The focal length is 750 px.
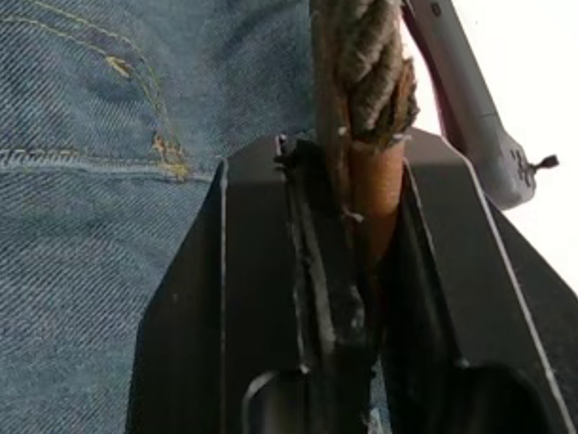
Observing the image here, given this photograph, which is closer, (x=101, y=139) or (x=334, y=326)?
(x=334, y=326)

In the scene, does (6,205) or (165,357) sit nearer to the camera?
(165,357)

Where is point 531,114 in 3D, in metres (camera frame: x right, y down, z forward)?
(0.167, -0.071, 0.514)

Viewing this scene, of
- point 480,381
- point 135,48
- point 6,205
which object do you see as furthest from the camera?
point 135,48

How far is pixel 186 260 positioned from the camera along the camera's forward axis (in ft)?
0.227

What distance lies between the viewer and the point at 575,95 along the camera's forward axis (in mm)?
504

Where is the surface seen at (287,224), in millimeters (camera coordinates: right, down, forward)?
(0, 1, 70)

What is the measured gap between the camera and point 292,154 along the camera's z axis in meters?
0.079

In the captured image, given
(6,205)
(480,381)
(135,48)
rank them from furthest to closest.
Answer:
(135,48) → (6,205) → (480,381)

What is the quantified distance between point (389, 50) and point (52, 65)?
0.129m

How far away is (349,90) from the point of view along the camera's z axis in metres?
0.063

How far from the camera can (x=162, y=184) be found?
196mm

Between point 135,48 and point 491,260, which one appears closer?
point 491,260

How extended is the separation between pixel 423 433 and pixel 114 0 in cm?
17.3

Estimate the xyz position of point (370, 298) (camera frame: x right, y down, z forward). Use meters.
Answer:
(0.008, 0.008, 0.073)

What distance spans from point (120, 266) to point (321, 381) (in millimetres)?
112

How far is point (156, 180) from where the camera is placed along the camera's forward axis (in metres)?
0.195

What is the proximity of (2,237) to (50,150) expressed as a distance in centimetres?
2.8

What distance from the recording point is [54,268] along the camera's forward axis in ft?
0.490

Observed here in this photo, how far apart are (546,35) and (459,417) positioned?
0.496m

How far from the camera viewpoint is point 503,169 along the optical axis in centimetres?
42.2

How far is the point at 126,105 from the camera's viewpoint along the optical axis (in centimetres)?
19.5
